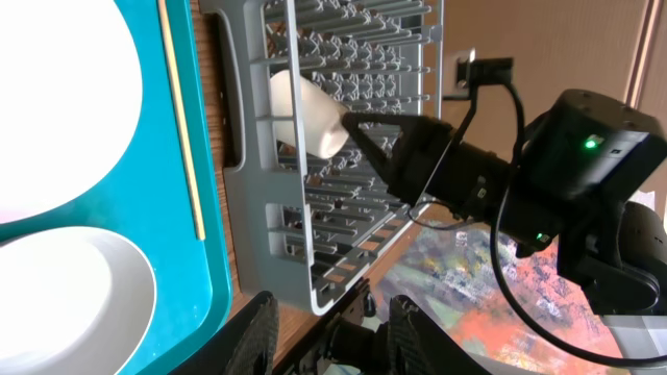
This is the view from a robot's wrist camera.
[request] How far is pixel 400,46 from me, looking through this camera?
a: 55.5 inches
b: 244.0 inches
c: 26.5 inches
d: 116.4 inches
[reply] c
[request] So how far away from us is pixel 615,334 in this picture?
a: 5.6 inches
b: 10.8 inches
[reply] b
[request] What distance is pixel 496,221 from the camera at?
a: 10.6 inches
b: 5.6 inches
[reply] a
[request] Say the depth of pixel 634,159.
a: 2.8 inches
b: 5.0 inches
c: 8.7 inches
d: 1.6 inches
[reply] c
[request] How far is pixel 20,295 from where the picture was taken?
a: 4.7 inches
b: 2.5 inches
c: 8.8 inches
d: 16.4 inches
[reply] c
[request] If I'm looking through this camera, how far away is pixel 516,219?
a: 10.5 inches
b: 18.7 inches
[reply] a
